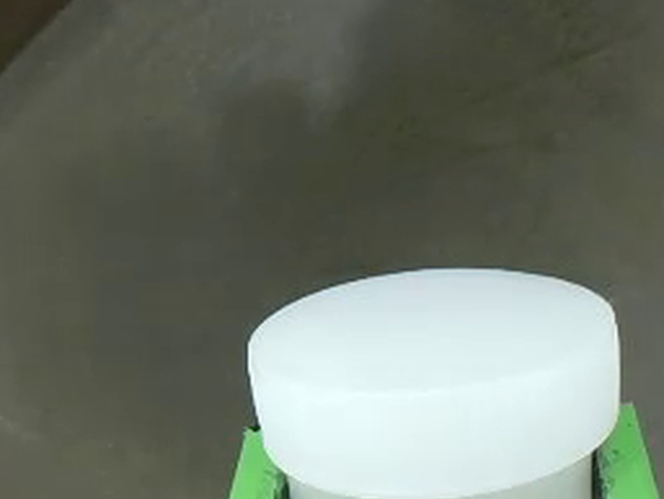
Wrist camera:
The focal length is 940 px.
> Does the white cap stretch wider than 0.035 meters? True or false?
True
